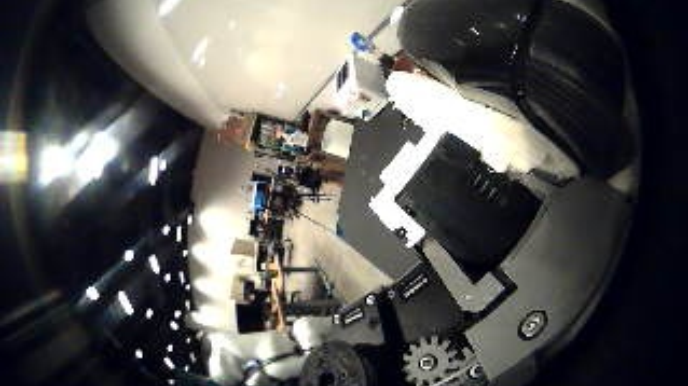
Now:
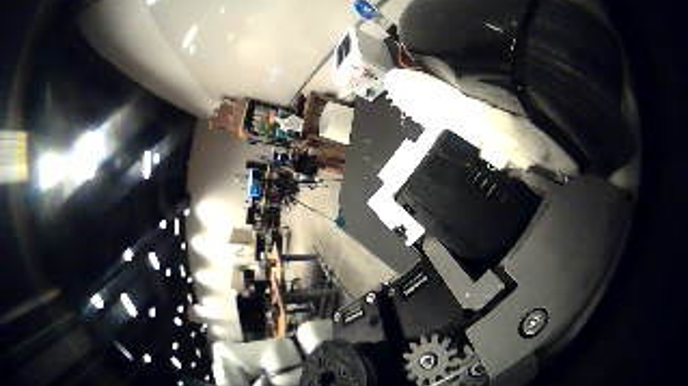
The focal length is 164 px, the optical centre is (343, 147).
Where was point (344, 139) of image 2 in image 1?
[345, 154]
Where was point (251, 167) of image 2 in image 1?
[256, 179]
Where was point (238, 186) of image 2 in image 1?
[242, 197]
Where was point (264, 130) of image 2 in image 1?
[270, 143]
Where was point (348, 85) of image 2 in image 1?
[347, 105]
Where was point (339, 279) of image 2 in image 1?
[339, 291]
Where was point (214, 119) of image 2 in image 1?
[222, 132]
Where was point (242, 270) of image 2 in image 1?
[243, 281]
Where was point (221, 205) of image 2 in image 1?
[224, 216]
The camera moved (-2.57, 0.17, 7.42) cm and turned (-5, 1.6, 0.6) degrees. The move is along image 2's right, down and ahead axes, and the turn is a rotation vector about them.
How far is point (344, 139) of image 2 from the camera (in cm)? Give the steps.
Match in image 1: (345, 154)
Lens distortion: small
Corrected for the turn = (345, 154) rotated by (5, -1.6, -0.6) degrees = (340, 140)
Shift in x = 340 - 344 = -4 px, too small to triangulate
Estimated depth ~ 127.2 cm
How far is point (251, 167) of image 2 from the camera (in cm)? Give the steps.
Match in image 1: (256, 179)
Lens distortion: too large to triangulate
Estimated depth ~ 491.3 cm
